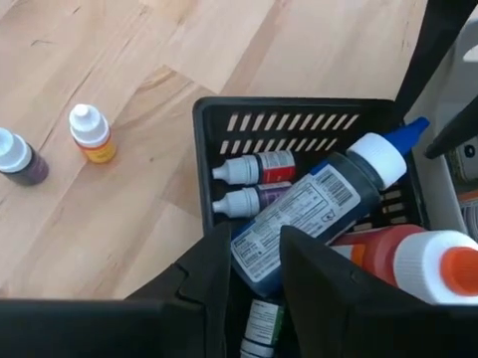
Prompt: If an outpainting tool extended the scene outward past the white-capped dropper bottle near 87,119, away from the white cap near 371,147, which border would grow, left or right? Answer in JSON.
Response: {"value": "left"}

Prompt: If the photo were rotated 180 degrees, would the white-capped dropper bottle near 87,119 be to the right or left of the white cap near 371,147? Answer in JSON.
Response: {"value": "right"}

